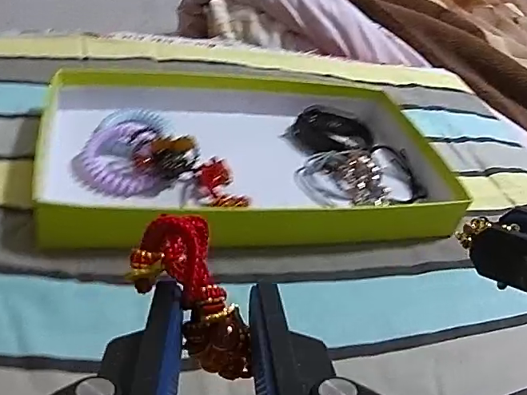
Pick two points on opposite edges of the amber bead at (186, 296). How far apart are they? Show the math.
Physical span ≈ 4.3 cm
Edge pixels: (156, 218), (218, 376)
Span in pixels = sqrt((218 - 156)^2 + (376 - 218)^2) = 170 px
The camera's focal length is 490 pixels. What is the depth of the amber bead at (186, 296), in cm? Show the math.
Depth = focal length * physical span / span in pixels = 490 * 4.3 / 170 = 12.4 cm
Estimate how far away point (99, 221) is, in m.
0.247
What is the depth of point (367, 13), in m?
0.740
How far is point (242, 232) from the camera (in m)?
0.270
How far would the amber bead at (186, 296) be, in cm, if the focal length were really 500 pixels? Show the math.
Depth = focal length * physical span / span in pixels = 500 * 4.3 / 170 = 12.6 cm
